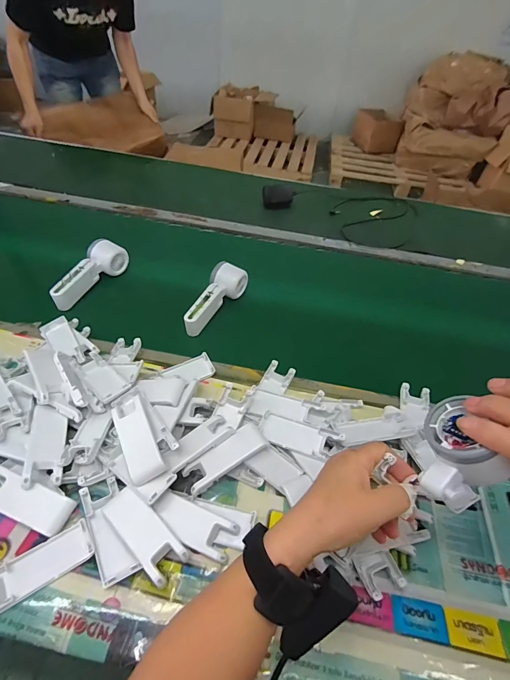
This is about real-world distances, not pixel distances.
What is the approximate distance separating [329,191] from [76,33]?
1.508 m

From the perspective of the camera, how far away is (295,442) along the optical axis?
1.433ft

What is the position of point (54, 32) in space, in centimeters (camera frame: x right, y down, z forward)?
(-87.4, -134.1, 153.2)

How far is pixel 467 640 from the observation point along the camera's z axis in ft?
1.103

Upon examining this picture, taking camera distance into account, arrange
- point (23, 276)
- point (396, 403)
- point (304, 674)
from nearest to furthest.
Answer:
point (304, 674) < point (396, 403) < point (23, 276)

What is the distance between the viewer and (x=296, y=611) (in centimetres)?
28.3

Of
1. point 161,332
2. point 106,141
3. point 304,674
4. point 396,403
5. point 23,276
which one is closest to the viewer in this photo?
point 304,674

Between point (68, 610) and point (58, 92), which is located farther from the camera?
point (58, 92)

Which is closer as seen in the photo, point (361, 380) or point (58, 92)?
point (361, 380)

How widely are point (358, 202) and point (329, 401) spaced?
71.1 cm

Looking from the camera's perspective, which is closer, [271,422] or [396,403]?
[271,422]

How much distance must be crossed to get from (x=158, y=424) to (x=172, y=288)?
36.6 cm

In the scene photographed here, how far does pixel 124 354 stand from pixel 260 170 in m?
2.319

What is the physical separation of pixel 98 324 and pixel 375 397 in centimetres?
51.1

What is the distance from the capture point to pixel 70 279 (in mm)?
619

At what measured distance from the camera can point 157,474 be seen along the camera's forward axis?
0.389m

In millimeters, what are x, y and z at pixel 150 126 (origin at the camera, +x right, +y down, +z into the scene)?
(-510, -1042, 1712)

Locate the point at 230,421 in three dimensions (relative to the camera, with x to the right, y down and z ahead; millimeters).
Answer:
(-33, 108, 465)

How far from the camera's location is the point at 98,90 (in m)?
1.837

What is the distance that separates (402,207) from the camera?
3.215ft

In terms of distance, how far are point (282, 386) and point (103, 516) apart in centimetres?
27.4

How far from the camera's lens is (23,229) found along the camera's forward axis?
40.50 inches

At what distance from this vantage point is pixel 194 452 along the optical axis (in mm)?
411
